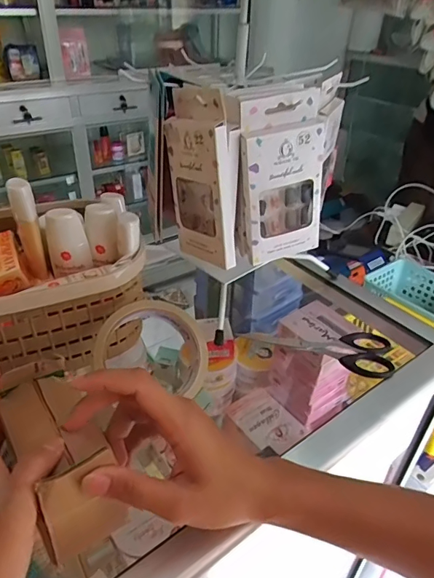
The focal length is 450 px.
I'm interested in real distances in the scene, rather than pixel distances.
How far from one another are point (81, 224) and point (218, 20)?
2.096 meters

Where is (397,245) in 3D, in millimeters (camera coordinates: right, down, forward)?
(441, -106, 1090)

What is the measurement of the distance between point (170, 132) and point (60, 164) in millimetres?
1678

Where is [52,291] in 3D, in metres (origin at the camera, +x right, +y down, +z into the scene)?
(-0.133, 0.002, 0.361)

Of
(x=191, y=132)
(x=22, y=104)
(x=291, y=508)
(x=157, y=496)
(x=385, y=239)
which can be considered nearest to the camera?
(x=157, y=496)

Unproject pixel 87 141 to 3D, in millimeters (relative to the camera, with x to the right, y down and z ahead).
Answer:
(-490, -558, 1693)

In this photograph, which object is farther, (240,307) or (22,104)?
(22,104)

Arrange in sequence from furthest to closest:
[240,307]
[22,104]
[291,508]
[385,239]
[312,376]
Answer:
1. [22,104]
2. [385,239]
3. [240,307]
4. [312,376]
5. [291,508]

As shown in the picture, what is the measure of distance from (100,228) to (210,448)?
23.3 cm

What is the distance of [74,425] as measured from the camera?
0.282 m

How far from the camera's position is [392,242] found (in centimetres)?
111.7

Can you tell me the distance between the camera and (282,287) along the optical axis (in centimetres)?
76.4

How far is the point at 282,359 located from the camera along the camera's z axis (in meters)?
0.590

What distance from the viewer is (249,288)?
756 mm

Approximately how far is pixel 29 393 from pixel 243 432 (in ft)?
1.124

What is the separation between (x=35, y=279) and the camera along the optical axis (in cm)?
44.2

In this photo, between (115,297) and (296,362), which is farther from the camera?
(296,362)

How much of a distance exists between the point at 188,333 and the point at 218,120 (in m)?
0.177

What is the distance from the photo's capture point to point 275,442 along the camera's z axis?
1.898ft

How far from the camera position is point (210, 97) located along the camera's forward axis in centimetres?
33.8

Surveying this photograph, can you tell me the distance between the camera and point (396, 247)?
3.563 feet

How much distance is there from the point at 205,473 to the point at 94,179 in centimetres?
169.0
